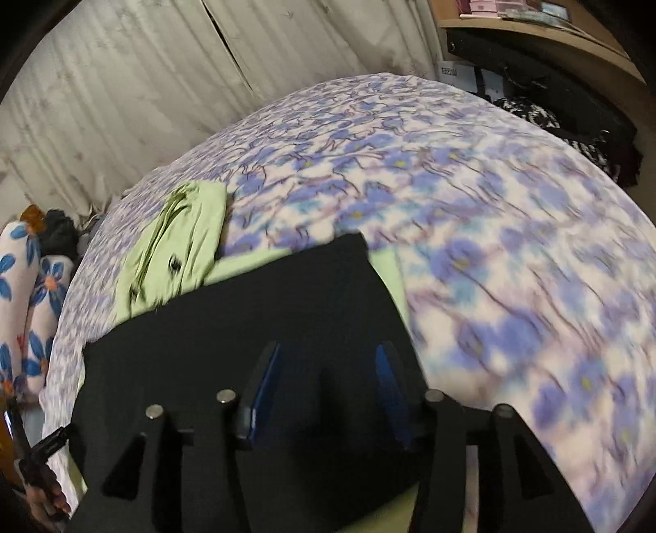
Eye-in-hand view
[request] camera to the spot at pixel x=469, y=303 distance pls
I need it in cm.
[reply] About 18.4 centimeters.
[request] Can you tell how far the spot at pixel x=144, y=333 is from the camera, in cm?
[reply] Roughly 26.2 centimeters.
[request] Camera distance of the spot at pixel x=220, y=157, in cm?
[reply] 56.8 centimeters from the camera.
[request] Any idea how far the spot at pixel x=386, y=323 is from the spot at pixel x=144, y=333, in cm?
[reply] 30.1 centimeters or so.
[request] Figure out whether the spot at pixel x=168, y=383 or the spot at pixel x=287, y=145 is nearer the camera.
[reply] That's the spot at pixel x=168, y=383.
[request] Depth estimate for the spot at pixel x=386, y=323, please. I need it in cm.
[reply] Depth: 18.3 centimeters.
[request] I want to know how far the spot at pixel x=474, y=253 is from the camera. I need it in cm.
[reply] I'd say 20.7 centimeters.
